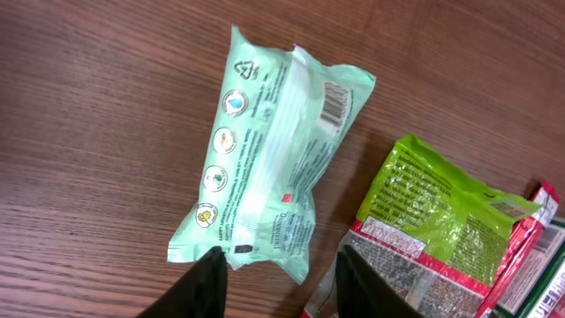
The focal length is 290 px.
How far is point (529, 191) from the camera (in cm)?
24.1
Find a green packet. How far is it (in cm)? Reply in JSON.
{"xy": [293, 100], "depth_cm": 13.5}
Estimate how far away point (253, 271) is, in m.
0.19
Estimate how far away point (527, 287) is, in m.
0.23
